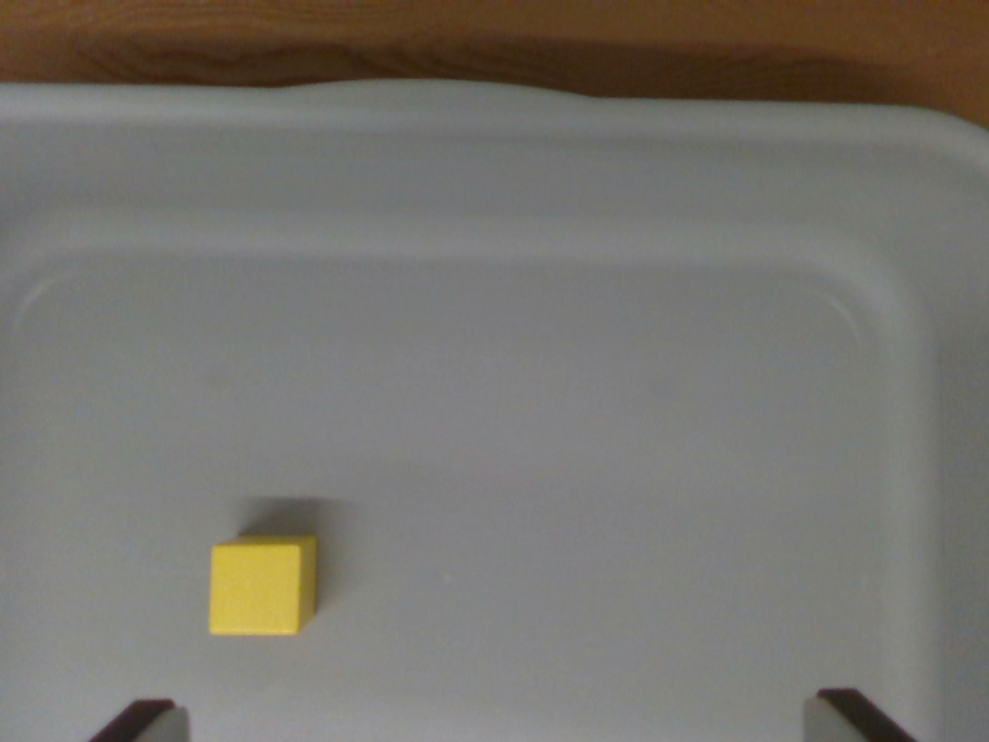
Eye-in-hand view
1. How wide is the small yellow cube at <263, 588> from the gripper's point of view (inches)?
Looks like 2.1 inches.
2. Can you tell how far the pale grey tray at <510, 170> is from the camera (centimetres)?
Roughly 51.4 centimetres.
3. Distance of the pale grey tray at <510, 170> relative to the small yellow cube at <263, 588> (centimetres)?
That's roughly 25.2 centimetres.
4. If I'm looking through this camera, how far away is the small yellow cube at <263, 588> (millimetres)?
Depth: 461 millimetres.
